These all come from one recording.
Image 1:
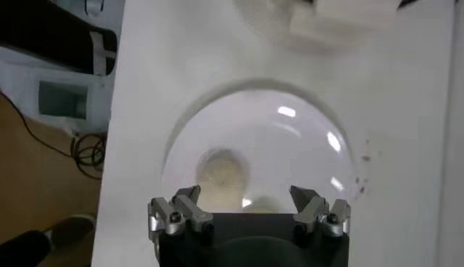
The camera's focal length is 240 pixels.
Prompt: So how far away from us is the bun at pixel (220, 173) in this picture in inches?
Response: about 15.5 inches

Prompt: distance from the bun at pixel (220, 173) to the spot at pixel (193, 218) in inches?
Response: about 9.6 inches

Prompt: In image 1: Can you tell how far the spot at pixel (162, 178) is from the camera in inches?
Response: about 14.7 inches

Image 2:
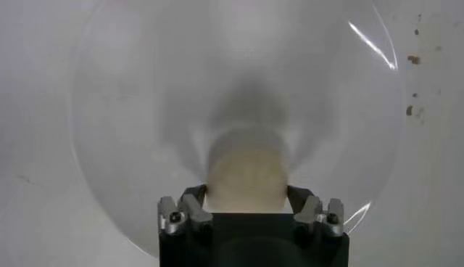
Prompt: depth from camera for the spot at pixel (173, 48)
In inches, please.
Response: about 9.0 inches

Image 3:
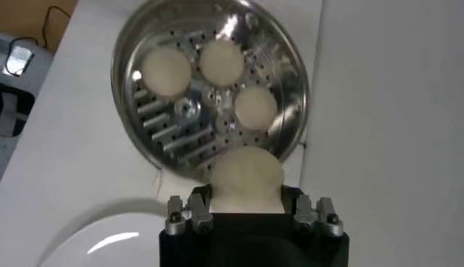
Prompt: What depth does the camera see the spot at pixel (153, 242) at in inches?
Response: about 18.4 inches

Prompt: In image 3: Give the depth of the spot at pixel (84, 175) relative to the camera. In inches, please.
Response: about 17.8 inches

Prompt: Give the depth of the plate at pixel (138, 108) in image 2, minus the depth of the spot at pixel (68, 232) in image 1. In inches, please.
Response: -31.3 inches

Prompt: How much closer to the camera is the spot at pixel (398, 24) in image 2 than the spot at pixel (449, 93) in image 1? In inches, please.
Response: 7.1 inches

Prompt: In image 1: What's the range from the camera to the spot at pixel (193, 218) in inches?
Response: about 5.9 inches

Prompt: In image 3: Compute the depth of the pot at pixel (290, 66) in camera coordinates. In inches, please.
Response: about 15.8 inches

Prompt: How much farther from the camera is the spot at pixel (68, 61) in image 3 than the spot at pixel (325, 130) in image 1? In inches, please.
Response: 3.0 inches

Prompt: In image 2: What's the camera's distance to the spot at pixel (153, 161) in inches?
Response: about 9.4 inches

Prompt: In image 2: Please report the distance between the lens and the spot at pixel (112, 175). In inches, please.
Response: about 9.2 inches

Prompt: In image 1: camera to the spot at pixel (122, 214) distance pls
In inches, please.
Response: about 15.1 inches

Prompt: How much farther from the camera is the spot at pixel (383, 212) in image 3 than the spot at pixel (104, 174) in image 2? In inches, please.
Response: 6.0 inches

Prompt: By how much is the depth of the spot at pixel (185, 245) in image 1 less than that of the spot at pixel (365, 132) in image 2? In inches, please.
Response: 4.9 inches

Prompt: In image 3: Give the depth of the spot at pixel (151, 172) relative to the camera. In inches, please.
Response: about 19.4 inches

